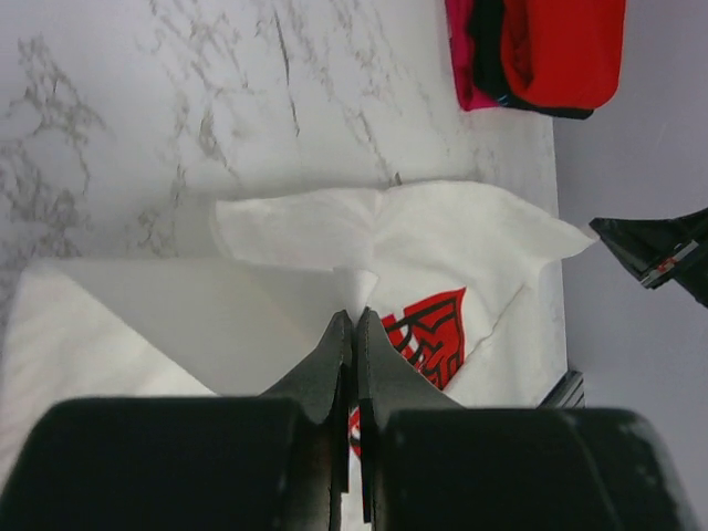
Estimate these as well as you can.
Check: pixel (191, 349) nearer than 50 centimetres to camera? Yes.
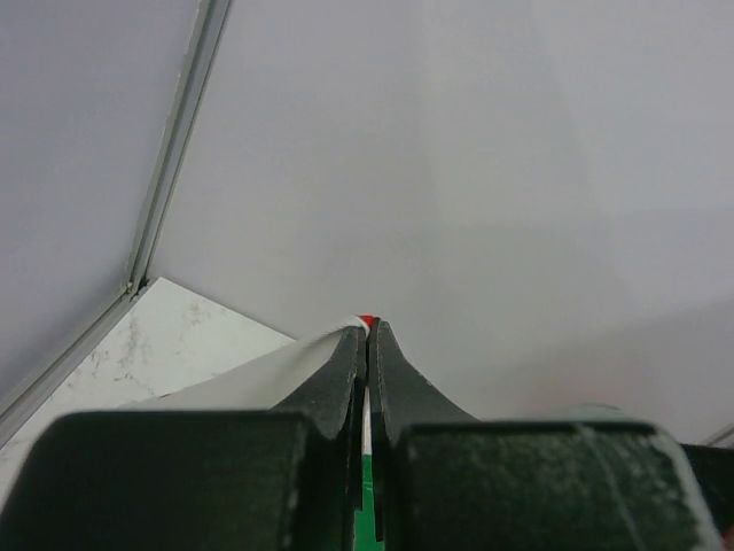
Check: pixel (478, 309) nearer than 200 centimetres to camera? Yes.
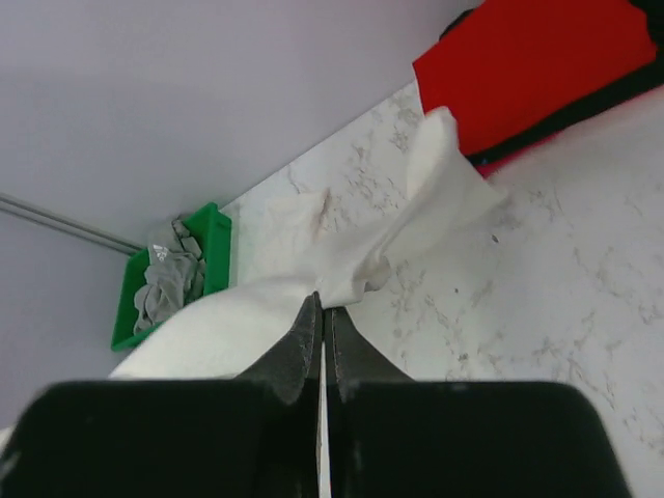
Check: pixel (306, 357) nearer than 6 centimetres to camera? No.
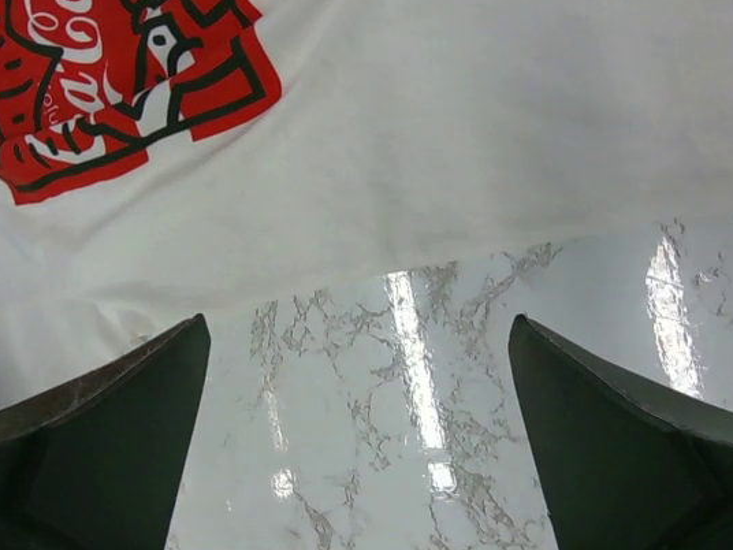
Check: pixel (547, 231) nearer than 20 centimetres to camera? No.
